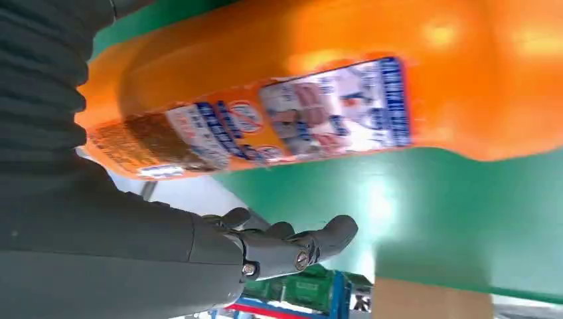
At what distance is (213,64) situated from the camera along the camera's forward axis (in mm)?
111

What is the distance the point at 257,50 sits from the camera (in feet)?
0.34

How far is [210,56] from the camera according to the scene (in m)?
0.11

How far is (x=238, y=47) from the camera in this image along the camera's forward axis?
0.11 meters

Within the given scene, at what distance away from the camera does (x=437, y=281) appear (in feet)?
1.87

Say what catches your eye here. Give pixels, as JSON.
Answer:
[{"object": "orange labelled bottle", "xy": [319, 100]}]

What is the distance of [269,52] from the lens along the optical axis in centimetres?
10.1
